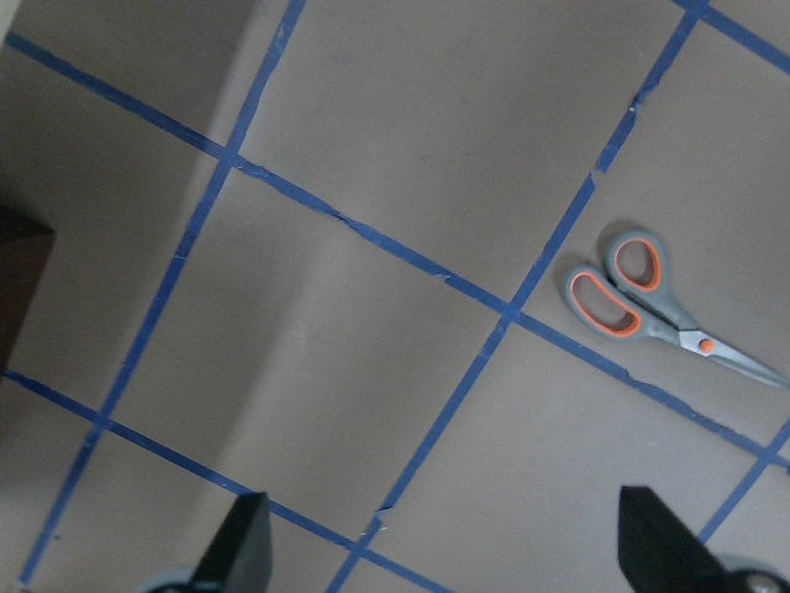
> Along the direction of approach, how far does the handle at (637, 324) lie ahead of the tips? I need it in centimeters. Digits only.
23.7
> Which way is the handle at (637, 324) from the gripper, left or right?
right
